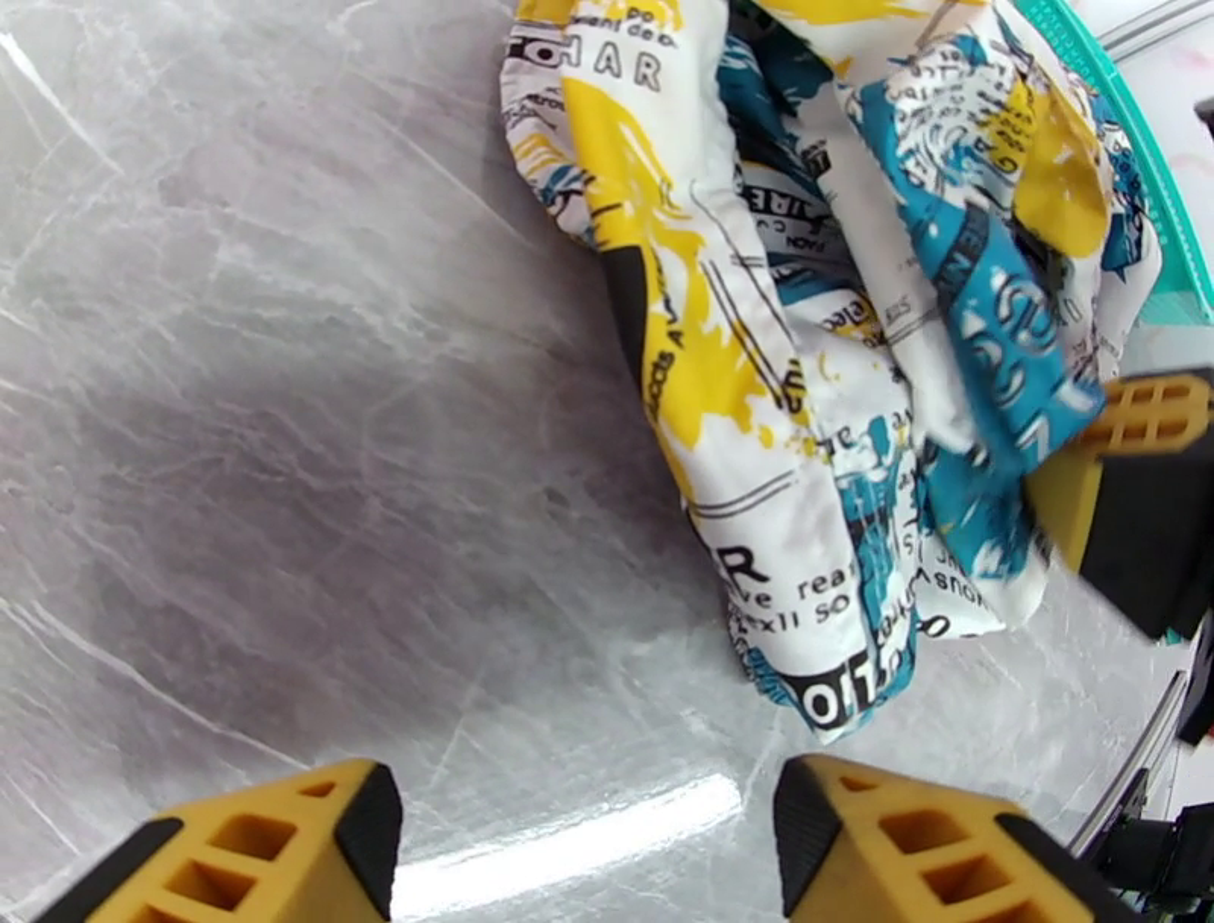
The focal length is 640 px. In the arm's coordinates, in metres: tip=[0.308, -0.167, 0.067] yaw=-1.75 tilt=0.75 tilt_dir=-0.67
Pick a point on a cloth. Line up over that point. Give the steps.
Cloth: at (820, 334)
Spot straight below the gripper: (496, 715)
Error right in the image ≈ 0.054 m
Error up in the image ≈ 0.084 m
Image right, in the arm's axes = (cos(yaw), sin(yaw)) = (cos(-1.75), sin(-1.75)) = (-0.178, -0.984)
Image up, in the arm's axes = (-sin(yaw), cos(yaw)) = (0.984, -0.178)
Move = error right × image right + error up × image up = 0.054 × (-0.178, -0.984) + 0.084 × (0.984, -0.178) = (0.073, -0.068) m
New position = tip + move = (0.308, -0.167) + (0.073, -0.068) = (0.381, -0.235) m
Distance to move = √(0.073² + (-0.068)²) = 0.100 m
Already lined up (within 0.02 m)? 0.100 ≥ 0.02, so no
